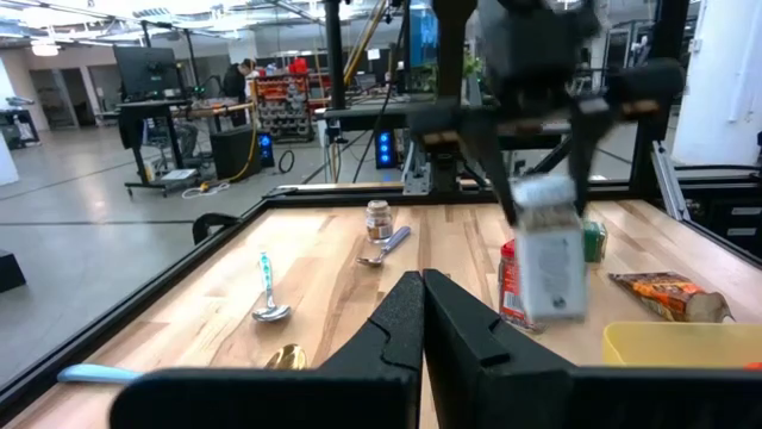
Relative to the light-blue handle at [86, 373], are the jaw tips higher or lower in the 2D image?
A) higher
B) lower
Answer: A
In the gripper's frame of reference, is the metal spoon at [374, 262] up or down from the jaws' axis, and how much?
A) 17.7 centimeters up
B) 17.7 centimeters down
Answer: B
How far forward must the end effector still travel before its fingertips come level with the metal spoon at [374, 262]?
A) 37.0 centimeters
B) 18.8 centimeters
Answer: A
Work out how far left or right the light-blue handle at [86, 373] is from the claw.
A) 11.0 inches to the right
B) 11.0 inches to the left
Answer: B
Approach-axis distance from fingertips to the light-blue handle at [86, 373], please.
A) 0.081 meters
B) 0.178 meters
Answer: B
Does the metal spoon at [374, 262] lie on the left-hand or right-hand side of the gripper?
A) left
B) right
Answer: A
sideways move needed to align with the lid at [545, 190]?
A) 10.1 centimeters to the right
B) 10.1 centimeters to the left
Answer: A
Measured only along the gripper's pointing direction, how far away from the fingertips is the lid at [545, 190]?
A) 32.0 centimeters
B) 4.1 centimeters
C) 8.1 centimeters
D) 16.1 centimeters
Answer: D
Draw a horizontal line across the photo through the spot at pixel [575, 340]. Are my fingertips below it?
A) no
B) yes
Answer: A
